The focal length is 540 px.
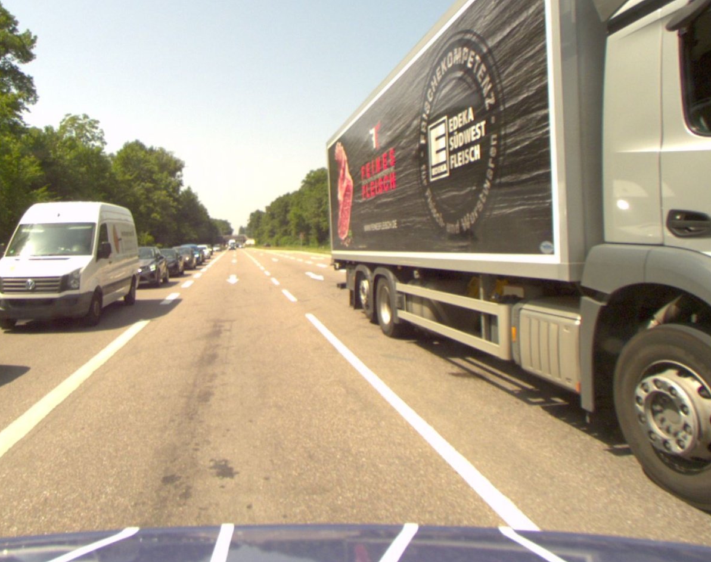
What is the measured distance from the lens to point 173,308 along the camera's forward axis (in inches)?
532

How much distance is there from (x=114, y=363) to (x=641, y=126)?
6.57 metres

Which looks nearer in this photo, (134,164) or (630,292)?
(630,292)

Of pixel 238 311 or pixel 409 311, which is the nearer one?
pixel 409 311

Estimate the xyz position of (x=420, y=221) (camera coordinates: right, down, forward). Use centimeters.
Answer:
(70, -71, 682)

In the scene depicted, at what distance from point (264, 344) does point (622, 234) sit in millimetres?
5953

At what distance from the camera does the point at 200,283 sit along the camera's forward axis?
21543mm

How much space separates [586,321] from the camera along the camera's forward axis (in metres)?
4.22

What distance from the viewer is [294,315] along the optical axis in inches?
482

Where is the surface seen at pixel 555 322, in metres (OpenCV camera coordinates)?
(1.51, 0.31, 4.84)

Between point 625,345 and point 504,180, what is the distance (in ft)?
4.95

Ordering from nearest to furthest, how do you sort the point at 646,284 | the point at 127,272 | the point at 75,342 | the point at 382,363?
the point at 646,284 → the point at 382,363 → the point at 75,342 → the point at 127,272

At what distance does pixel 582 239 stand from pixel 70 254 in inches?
401

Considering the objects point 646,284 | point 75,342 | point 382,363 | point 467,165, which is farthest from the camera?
point 75,342

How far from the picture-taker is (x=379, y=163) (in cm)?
827

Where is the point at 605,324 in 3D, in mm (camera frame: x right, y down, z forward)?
(1641, 285, 4281)

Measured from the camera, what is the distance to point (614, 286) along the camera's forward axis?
150 inches

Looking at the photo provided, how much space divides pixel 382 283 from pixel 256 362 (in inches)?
94.8

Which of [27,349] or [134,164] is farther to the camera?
[134,164]

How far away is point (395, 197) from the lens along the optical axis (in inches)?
296

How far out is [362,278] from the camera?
9.96 m

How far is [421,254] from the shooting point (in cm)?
690

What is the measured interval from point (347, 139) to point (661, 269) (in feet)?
24.6
